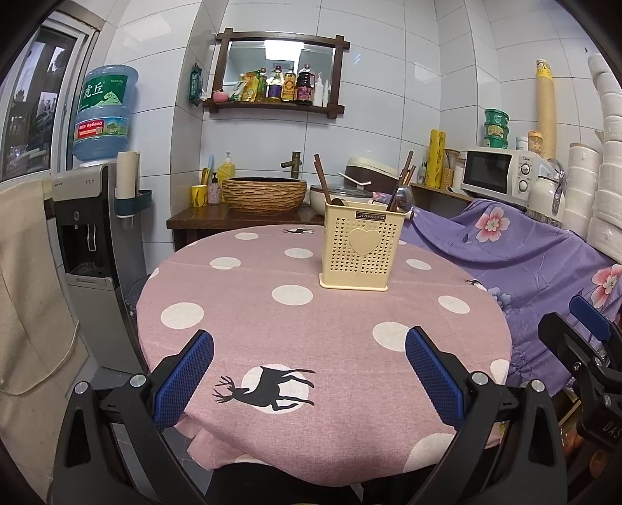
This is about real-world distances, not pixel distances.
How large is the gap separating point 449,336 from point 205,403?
0.351 meters

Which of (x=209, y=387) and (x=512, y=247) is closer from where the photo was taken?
(x=209, y=387)

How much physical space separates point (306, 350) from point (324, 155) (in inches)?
47.74

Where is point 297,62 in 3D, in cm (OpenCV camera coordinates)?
(-7.8, -115.1, 102.1)

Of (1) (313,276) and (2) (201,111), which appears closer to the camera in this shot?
(1) (313,276)

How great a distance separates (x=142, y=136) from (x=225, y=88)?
1.949ft

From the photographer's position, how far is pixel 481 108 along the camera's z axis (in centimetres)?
87.7

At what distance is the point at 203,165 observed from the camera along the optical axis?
46.07 inches

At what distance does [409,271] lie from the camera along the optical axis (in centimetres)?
54.7

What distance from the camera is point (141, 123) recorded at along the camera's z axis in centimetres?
69.3

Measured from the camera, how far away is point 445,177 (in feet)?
3.826

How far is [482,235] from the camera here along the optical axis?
2.488ft

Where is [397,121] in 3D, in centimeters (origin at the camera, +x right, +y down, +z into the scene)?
(53.8, -87.0, 122.3)

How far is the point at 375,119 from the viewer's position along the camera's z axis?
1207mm

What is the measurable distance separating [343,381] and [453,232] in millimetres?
886

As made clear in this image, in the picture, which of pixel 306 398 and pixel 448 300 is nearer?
pixel 306 398

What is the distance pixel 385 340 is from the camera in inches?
12.32

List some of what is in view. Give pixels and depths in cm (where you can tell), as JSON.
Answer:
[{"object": "woven basin", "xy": [264, 194], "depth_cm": 88.5}, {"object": "water dispenser", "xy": [93, 241]}, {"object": "round pink polka-dot table", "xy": [272, 330], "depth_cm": 31.7}, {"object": "microwave", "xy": [498, 171], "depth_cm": 77.6}, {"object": "cream perforated utensil holder", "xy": [360, 245], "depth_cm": 40.9}, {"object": "pot", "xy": [346, 194]}]
